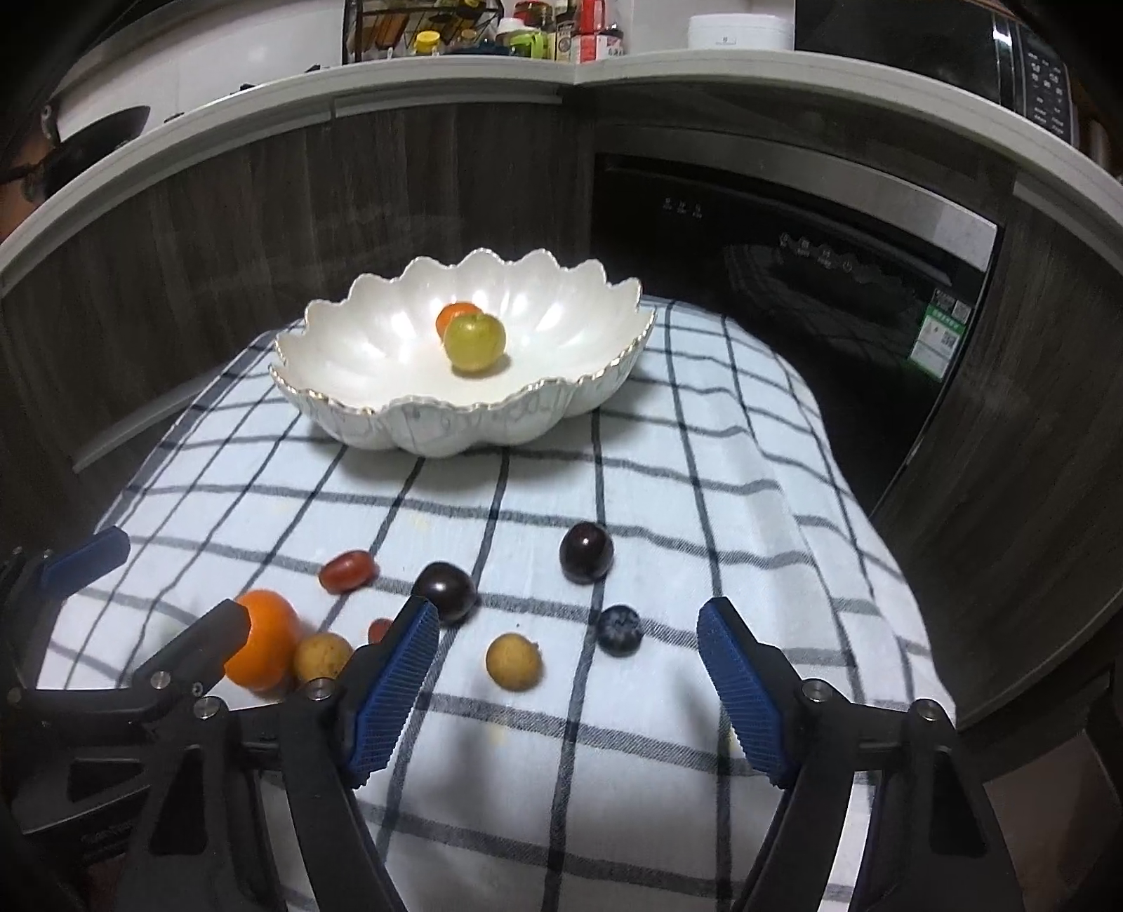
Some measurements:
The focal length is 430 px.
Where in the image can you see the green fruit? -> (474, 341)
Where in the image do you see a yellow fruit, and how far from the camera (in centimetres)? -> (514, 661), 15.4 cm
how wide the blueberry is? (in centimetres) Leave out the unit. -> 1.9
